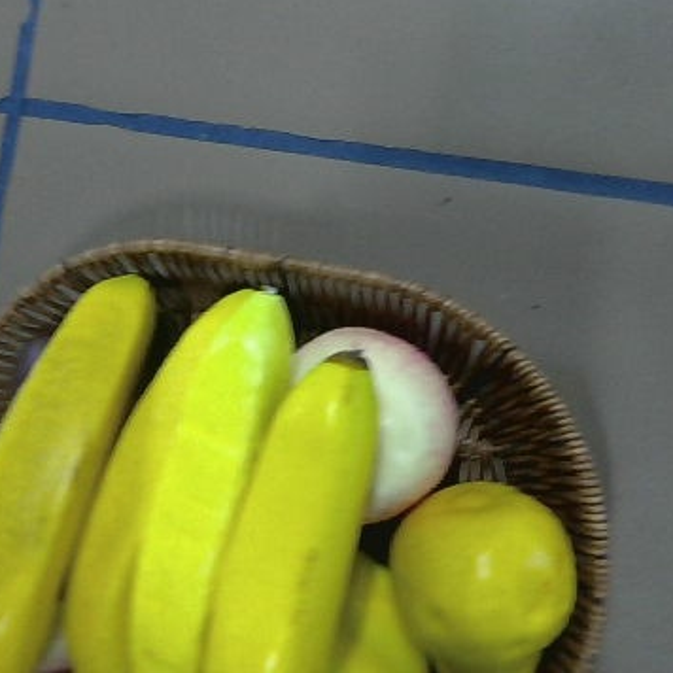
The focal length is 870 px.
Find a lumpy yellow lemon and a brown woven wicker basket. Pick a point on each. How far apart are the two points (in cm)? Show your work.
Lumpy yellow lemon: pixel (483, 569), depth ≈ 32.1 cm
Brown woven wicker basket: pixel (520, 437), depth ≈ 38.0 cm
Difference in the image plane ≈ 4.0 cm
Depth difference = 38.0 − 32.1 = 5.9 cm
Straight-line distance = √(difference in the image plane² + depth difference²) = √(4.0² + 5.9²) = 7.1 cm
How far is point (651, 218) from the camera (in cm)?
39.5
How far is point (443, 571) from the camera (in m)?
0.324
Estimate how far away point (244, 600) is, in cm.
30.1
